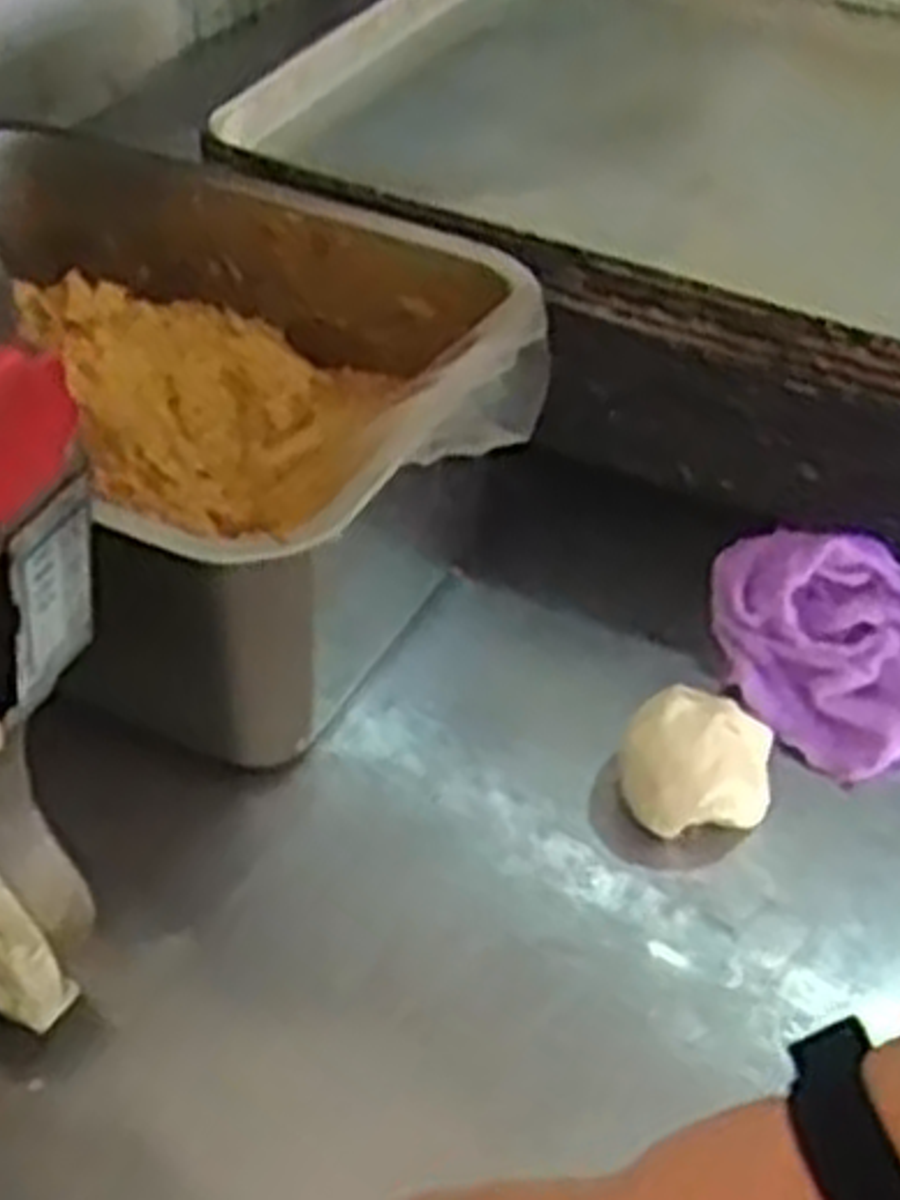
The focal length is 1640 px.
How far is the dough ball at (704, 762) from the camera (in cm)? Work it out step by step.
Endpoints: (616, 758), (771, 758)
True size ≈ 6.8 cm
Size in the image = 771 - 616 = 155 px
Distance from the camera = focal length * true size / size in the image = 1640 * 6.8 / 155 = 71.9 cm
